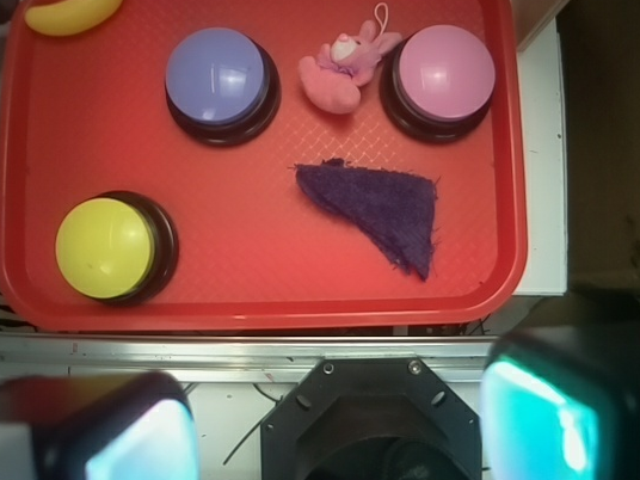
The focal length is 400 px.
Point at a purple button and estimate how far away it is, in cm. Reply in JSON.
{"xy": [220, 81], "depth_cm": 27.1}
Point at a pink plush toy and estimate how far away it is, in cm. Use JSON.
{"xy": [342, 68], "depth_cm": 28.1}
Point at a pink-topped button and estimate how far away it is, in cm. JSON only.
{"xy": [442, 79], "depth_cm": 28.2}
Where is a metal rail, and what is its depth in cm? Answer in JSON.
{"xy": [217, 346], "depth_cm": 28.6}
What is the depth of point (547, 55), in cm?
31.8
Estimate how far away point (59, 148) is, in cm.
30.2
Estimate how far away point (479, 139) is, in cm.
31.3
